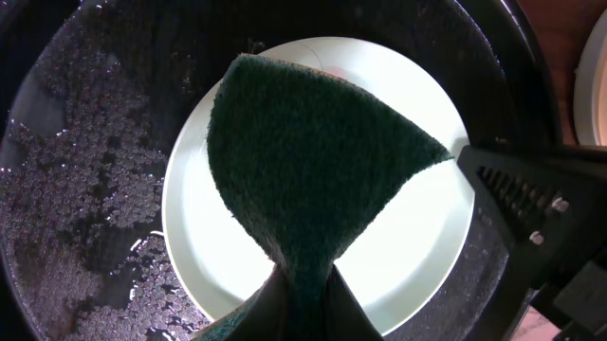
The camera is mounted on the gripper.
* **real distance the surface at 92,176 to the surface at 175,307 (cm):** 8.8
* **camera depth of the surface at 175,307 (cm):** 18.0
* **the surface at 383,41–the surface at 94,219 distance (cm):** 19.3
